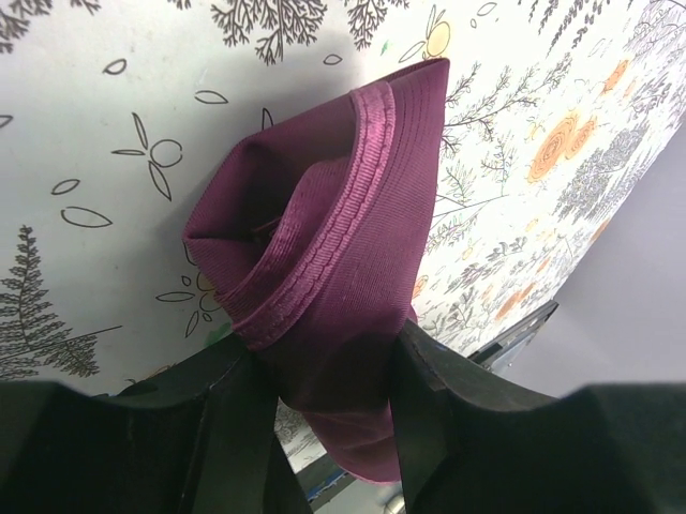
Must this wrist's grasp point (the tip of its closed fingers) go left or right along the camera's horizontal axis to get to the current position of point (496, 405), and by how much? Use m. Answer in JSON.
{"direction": "right", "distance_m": 0.025}

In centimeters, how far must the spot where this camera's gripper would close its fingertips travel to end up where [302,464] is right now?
18.0

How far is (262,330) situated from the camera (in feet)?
0.325

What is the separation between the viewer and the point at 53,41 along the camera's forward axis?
0.065m

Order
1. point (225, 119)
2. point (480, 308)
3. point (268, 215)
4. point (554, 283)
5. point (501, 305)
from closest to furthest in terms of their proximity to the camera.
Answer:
point (225, 119) → point (268, 215) → point (480, 308) → point (501, 305) → point (554, 283)

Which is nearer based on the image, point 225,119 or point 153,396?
point 153,396

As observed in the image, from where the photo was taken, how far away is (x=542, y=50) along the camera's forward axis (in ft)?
0.549

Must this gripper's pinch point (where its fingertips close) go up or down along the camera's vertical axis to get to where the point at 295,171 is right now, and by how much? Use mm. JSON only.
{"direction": "up", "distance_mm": 40}

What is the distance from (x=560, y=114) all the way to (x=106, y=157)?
222 mm

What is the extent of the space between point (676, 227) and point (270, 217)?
61.2cm

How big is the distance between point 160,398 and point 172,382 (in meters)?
0.013

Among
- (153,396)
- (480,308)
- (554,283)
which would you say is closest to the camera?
(153,396)

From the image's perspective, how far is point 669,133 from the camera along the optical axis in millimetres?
459

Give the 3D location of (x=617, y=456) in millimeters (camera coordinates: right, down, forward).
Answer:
(21, 15, 31)

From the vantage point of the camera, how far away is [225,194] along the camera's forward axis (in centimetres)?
10.3

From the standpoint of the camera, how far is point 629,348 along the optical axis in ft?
1.961

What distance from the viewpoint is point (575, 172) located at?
305mm

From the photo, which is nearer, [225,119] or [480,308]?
[225,119]

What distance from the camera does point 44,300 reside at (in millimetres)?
89

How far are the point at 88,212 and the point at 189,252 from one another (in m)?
0.028

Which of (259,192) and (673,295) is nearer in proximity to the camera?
(259,192)

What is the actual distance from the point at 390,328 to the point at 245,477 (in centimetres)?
5.0

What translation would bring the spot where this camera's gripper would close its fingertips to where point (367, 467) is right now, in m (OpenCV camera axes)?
(0.014, 0.065, 0.019)

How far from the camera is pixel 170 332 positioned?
0.121m

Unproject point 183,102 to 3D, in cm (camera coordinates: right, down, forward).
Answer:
(-3.0, -3.2, 8.4)

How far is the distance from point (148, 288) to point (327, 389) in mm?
54

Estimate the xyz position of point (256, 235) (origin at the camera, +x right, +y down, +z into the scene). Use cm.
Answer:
(-2.1, -0.7, 11.6)
